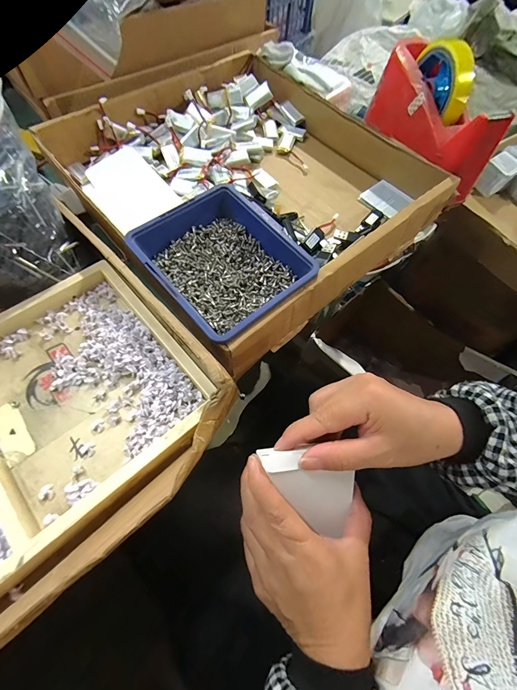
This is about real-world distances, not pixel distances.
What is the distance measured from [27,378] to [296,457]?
0.242 m

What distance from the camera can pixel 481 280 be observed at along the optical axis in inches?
26.29

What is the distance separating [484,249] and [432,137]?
0.869 feet

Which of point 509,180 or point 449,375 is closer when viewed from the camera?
point 509,180

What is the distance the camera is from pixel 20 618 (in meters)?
0.184

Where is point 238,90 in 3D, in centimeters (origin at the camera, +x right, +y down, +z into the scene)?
(-2.9, -36.6, 44.3)

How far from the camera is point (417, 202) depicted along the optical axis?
331 mm

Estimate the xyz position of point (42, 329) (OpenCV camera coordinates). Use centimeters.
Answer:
(-20.3, -1.5, 28.9)

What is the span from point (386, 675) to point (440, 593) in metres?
0.061

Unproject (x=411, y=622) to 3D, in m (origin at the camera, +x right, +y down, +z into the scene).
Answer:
(0.103, 0.186, 0.207)

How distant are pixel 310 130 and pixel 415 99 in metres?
0.141

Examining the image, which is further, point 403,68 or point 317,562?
point 403,68

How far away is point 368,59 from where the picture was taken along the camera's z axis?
1.003 m

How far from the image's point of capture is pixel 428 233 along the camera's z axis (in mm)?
755

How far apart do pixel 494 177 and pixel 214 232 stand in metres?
0.654

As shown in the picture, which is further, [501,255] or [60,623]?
[60,623]

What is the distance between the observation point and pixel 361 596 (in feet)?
0.712

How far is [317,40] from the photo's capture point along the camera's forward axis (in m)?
1.547

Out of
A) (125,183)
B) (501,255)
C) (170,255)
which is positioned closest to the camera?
(170,255)

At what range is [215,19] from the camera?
1.464ft

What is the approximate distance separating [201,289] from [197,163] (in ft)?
0.707

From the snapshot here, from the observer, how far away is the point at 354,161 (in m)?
0.442

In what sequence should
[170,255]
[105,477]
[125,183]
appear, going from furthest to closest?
[125,183]
[170,255]
[105,477]
